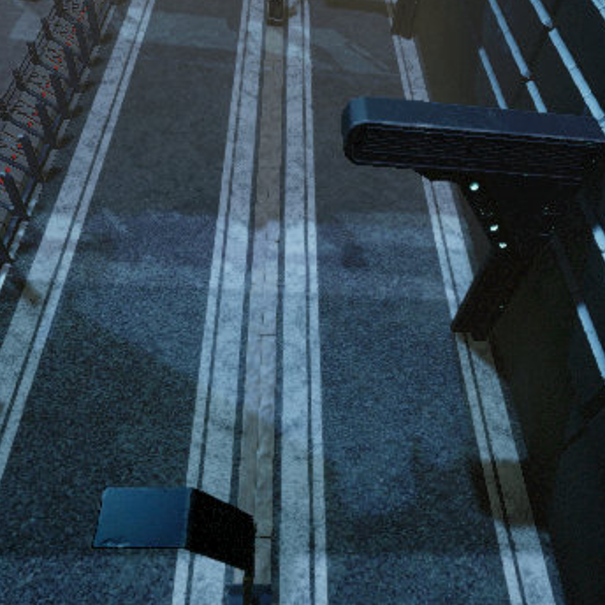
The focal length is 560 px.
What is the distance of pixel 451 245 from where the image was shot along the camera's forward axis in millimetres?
12973

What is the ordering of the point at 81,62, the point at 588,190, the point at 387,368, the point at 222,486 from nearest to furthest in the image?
the point at 588,190 → the point at 222,486 → the point at 387,368 → the point at 81,62

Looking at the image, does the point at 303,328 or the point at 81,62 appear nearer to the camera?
the point at 303,328

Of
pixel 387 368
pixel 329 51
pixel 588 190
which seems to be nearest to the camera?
pixel 588 190

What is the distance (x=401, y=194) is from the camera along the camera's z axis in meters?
13.9

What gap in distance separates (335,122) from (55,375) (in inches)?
384

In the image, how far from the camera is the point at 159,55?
54.6 ft

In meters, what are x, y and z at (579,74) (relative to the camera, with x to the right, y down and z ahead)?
(4.29, -3.52, 8.44)

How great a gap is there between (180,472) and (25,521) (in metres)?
2.30

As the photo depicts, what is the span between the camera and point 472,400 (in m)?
10.5

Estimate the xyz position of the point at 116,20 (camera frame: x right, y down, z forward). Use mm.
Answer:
(-5659, -8699, 17593)

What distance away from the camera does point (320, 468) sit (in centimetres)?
949

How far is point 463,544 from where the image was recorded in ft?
29.3

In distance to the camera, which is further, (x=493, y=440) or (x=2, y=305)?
(x=2, y=305)

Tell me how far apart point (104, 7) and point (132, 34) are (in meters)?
1.47

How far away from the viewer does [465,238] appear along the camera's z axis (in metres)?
13.2

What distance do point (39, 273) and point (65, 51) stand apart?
631cm

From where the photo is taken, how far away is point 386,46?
18.2 metres

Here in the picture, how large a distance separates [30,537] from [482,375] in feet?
26.7

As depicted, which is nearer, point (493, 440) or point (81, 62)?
point (493, 440)

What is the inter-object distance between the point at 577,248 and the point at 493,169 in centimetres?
177

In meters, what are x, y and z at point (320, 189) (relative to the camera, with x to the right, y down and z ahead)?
(0.49, -2.78, 13.75)

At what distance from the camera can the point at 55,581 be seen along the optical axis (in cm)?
821
